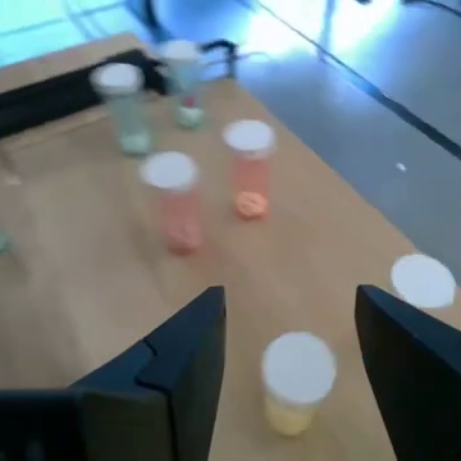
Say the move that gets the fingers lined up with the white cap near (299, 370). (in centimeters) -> Go 0.4 cm to the right and 4.4 cm down.
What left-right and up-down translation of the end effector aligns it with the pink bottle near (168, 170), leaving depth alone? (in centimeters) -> Move 5.7 cm to the left and 1.0 cm up.
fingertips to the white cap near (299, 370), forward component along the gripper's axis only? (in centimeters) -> Still 2.6 cm.
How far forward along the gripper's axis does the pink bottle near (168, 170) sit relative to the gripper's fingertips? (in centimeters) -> Close to 11.5 cm.
